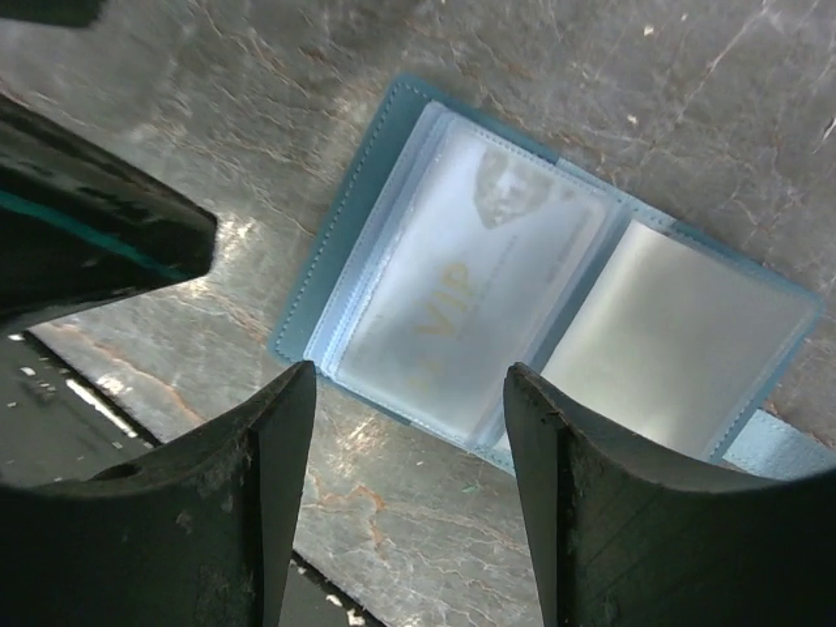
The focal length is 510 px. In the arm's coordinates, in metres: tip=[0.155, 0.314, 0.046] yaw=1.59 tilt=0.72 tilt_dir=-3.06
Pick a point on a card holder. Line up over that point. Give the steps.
Card holder: pixel (401, 312)
Where the gripper would land: (412, 357)
Gap right in the picture ≈ -0.004 m
Gap up in the picture ≈ 0.015 m
Picture right, in the arm's axes = (cos(yaw), sin(yaw)) = (cos(1.59), sin(1.59)) = (-0.019, 1.000)
Picture up, in the arm's axes = (-sin(yaw), cos(yaw)) = (-1.000, -0.019)
Move = gap right * picture right + gap up * picture up = -0.004 * (-0.019, 1.000) + 0.015 * (-1.000, -0.019) = (-0.015, -0.004) m
New position = tip + move = (0.155, 0.314) + (-0.015, -0.004) = (0.140, 0.310) m
Length of the move = sqrt((-0.015)^2 + (-0.004)^2) = 0.016 m
Already lined up (within 0.02 m)? 0.016 < 0.02, so yes
